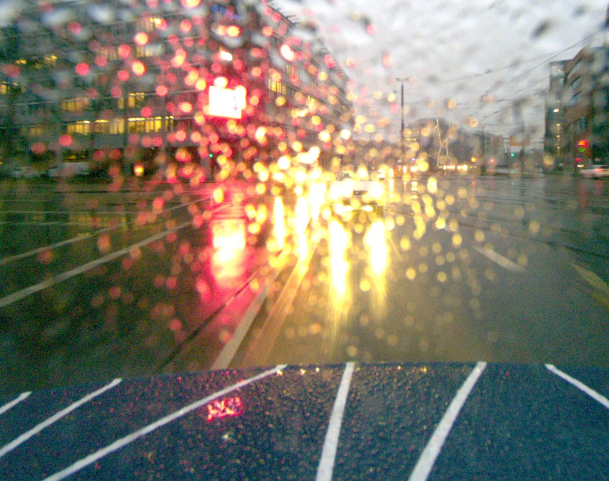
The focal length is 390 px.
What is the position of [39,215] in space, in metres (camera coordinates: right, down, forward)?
(-9.03, -0.99, 14.68)

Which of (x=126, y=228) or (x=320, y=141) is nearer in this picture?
(x=126, y=228)

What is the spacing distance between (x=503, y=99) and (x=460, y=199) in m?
10.5

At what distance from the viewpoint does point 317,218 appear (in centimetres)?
1188

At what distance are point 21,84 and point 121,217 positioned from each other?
33.1m

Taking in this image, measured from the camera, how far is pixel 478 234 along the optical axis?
28.2 ft

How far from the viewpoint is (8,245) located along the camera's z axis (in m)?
9.71

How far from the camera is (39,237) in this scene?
10466mm

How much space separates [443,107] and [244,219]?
1973cm

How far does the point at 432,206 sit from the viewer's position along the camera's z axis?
13.6m

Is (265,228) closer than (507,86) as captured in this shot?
Yes

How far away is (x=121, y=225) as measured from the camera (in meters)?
11.9

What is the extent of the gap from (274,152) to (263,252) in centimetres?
4578

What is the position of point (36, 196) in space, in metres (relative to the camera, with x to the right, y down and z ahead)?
(-13.38, -2.37, 21.32)

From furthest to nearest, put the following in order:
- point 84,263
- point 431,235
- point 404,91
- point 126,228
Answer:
point 404,91, point 126,228, point 431,235, point 84,263

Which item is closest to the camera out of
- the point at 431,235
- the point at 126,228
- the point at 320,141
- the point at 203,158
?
the point at 431,235

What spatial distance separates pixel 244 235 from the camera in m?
9.68

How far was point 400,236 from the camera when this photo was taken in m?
8.69

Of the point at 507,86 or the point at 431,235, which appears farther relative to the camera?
the point at 507,86

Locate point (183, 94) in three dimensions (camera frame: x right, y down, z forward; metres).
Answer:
(-14.67, -17.91, 47.29)

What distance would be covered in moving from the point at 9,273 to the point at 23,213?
9322mm

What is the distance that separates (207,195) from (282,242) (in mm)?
13711

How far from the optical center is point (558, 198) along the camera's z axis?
15852 millimetres
